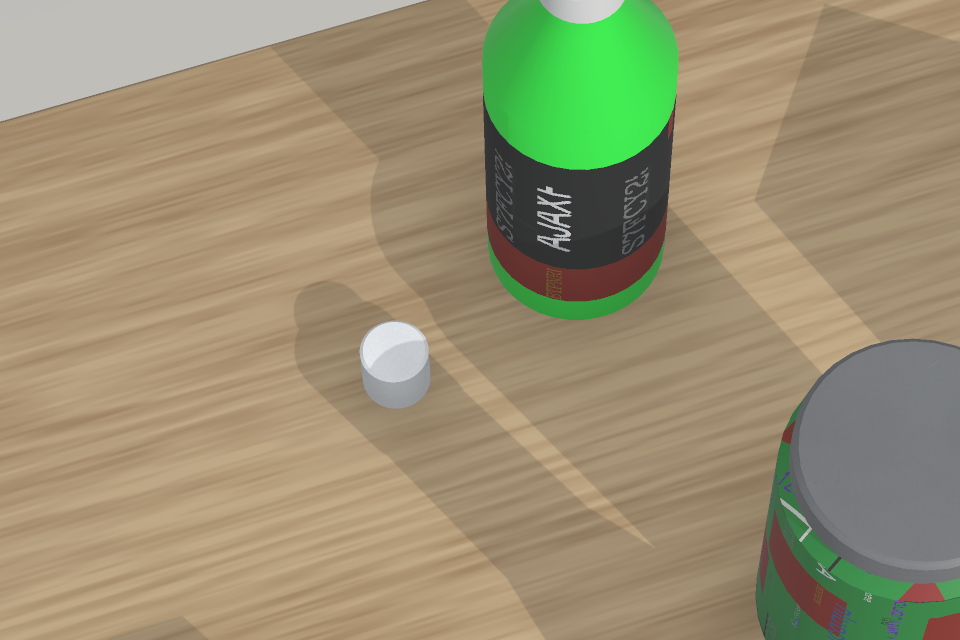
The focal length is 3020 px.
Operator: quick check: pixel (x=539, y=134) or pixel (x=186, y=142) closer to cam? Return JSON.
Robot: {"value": "pixel (x=539, y=134)"}
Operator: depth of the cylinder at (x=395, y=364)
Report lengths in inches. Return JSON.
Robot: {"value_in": 42.9}
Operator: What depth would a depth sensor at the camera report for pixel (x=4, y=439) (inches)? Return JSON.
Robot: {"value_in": 43.5}
